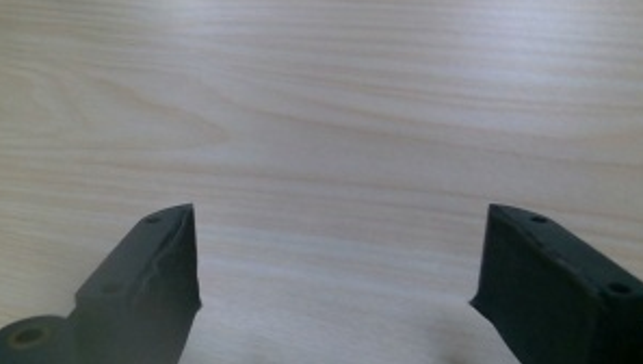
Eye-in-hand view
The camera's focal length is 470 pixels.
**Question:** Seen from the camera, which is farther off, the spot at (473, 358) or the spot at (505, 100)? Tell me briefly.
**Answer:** Farther: the spot at (505, 100)

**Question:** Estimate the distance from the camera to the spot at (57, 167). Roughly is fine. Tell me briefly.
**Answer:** Approximately 17 cm.

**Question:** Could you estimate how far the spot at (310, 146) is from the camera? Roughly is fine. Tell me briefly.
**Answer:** About 17 cm from the camera.

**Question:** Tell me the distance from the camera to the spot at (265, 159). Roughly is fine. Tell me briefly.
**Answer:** Close to 16 cm.

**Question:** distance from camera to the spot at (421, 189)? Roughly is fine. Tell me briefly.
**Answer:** Somewhere near 15 cm.

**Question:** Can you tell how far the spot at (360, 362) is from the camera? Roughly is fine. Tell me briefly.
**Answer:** Roughly 13 cm from the viewpoint.

